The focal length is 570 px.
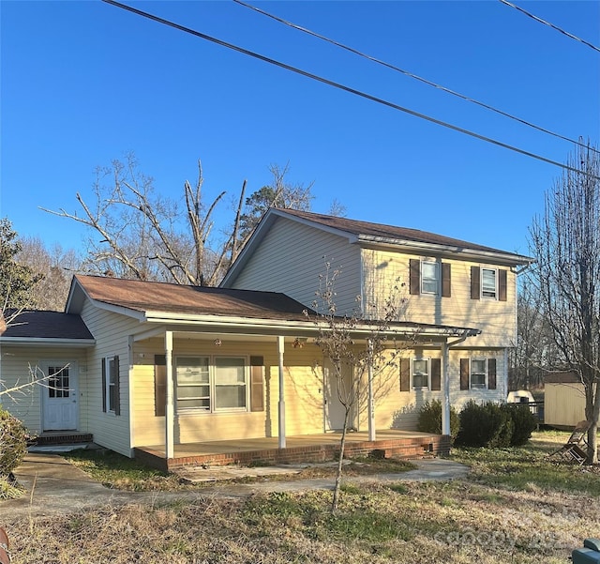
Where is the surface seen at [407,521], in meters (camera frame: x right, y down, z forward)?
(1.30, 2.89, 6.95)

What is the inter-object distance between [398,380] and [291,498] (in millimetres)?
8562

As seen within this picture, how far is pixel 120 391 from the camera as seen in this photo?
41.1 feet

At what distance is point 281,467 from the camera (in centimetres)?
1093

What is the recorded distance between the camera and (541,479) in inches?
407

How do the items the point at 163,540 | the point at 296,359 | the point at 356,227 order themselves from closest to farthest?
1. the point at 163,540
2. the point at 296,359
3. the point at 356,227

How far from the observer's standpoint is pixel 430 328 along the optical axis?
13.7 m

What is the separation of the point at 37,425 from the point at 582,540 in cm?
1252

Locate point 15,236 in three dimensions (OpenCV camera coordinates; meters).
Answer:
(-13.39, -2.16, 27.05)

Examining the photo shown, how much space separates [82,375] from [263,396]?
5.03 metres

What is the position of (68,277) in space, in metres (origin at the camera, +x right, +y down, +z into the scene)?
(-15.54, -0.32, 38.66)

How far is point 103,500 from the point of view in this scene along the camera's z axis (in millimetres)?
7965

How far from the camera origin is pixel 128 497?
321 inches

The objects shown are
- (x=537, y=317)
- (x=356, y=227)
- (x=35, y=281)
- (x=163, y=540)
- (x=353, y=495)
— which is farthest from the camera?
(x=537, y=317)

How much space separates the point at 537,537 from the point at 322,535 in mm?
2504

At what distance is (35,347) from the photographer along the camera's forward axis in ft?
47.3

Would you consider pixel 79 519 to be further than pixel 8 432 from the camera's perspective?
No

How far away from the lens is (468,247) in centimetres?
1777

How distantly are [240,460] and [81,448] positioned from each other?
16.7ft

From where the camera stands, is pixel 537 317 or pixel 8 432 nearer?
pixel 8 432

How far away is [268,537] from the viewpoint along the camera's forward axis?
6156mm

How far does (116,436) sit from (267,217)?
8.59 meters

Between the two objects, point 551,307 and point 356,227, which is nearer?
point 551,307
